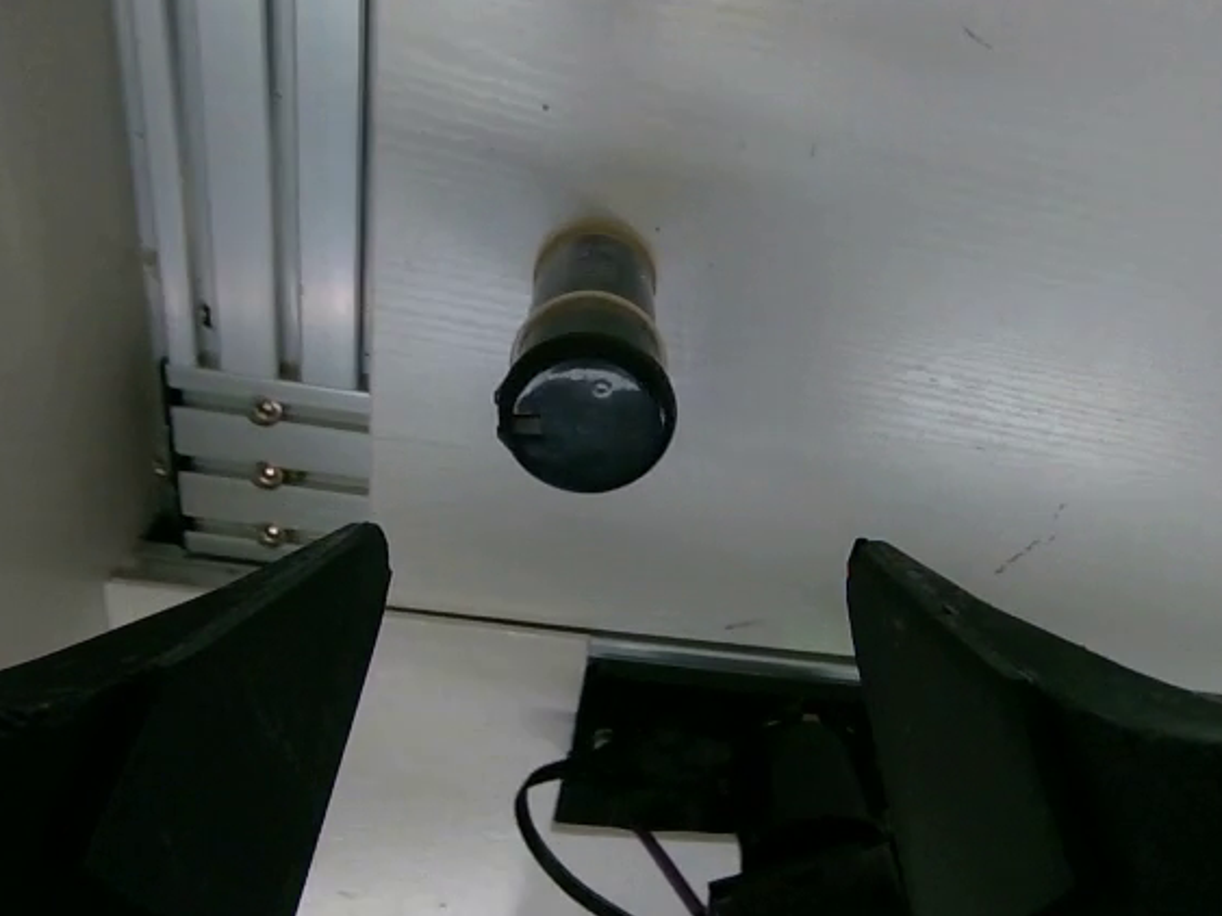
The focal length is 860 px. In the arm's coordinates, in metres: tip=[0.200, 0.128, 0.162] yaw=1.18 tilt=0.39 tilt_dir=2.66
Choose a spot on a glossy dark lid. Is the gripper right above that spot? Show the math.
Glossy dark lid: pixel (582, 389)
Spot straight below the gripper: (613, 423)
Gap right in the image ≈ -0.007 m
Gap up in the image ≈ 0.008 m
Image right, in the arm's axes = (cos(yaw), sin(yaw)) = (cos(1.18), sin(1.18)) = (0.381, 0.925)
Image up, in the arm's axes = (-sin(yaw), cos(yaw)) = (-0.925, 0.381)
Move = gap right · image right + gap up · image up = -0.007 · (0.381, 0.925) + 0.008 · (-0.925, 0.381) = (-0.010, -0.003) m
Target = tip + move = (0.200, 0.128) + (-0.010, -0.003) = (0.190, 0.125) m
Distance to move = √((-0.010)² + (-0.003)²) = 0.010 m
Lined up (within 0.02 m)? 0.010 < 0.02, so yes
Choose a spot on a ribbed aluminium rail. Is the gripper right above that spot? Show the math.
Ribbed aluminium rail: pixel (257, 183)
Spot straight below the gripper: (613, 423)
Gap right in the image ≈ -0.118 m
Gap up in the image ≈ 0.030 m
Image right, in the arm's axes = (cos(yaw), sin(yaw)) = (cos(1.18), sin(1.18)) = (0.381, 0.925)
Image up, in the arm's axes = (-sin(yaw), cos(yaw)) = (-0.925, 0.381)
Move = gap right · image right + gap up · image up = -0.118 · (0.381, 0.925) + 0.030 · (-0.925, 0.381) = (-0.073, -0.098) m
Target = tip + move = (0.200, 0.128) + (-0.073, -0.098) = (0.127, 0.030) m
Distance to move = √((-0.073)² + (-0.098)²) = 0.122 m
Lined up (within 0.02 m)? 0.122 ≥ 0.02, so no
